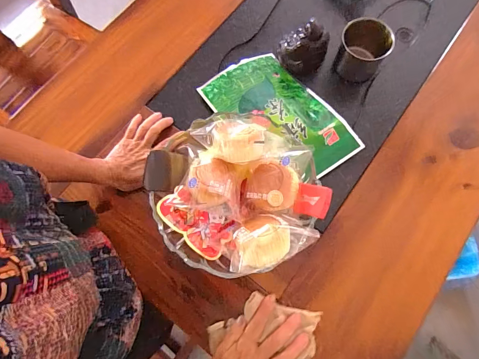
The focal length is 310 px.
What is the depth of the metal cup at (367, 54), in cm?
58.2
